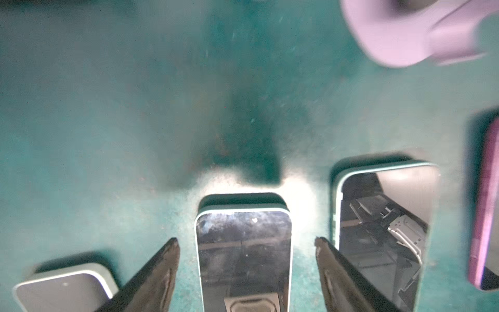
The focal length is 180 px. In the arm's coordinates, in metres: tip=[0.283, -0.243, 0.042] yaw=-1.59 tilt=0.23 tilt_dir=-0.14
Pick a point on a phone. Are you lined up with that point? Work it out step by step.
Phone: pixel (243, 234)
Spot straight below the gripper: (243, 215)
Gap right in the picture ~ -0.001 m
Gap up in the picture ~ -0.016 m
Picture right, in the arm's axes = (cos(yaw), sin(yaw)) = (cos(-1.59), sin(-1.59)) = (-0.019, -1.000)
Picture up, in the arm's axes = (-sin(yaw), cos(yaw)) = (1.000, -0.019)
Move = gap right * picture right + gap up * picture up = -0.001 * (-0.019, -1.000) + (-0.016) * (1.000, -0.019) = (-0.016, 0.001) m
New position = tip + move = (0.283, -0.243) + (-0.016, 0.001) = (0.267, -0.242) m
Length of the move = sqrt((-0.016)**2 + 0.001**2) = 0.016 m
Lined up (within 0.02 m)? 0.016 < 0.02, so yes
